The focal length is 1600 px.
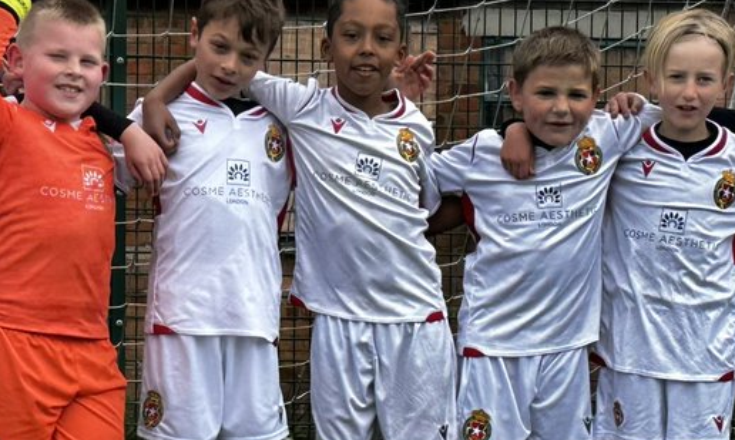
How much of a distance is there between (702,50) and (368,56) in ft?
3.13

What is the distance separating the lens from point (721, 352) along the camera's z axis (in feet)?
15.1

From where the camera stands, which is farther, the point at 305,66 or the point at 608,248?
the point at 305,66

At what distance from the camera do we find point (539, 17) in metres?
7.11

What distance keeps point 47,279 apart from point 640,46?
393 centimetres

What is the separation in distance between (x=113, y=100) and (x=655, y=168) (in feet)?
6.59

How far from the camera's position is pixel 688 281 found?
4.60 metres

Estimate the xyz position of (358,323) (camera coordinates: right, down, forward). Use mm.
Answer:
(-26, 288, 4426)

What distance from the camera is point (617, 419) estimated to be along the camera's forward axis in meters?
4.64

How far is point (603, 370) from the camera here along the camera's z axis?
4703 mm

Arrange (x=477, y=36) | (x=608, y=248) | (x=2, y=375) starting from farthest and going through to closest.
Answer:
1. (x=477, y=36)
2. (x=608, y=248)
3. (x=2, y=375)

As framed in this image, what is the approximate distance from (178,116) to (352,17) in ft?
1.82

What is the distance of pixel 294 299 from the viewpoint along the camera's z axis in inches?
178

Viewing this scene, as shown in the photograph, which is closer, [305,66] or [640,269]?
[640,269]

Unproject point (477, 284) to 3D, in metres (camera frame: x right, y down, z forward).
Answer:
(0.31, 0.18, 4.58)

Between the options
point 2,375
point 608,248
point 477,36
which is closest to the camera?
point 2,375

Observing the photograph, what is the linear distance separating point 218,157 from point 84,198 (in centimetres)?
42

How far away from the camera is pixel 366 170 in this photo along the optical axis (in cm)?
449

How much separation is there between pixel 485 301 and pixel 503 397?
11.0 inches

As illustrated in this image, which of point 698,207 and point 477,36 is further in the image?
point 477,36

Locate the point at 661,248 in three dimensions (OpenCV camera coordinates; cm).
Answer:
(84, 8, 462)

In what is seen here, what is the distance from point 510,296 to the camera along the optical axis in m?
4.55

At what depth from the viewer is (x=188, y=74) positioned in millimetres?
4460
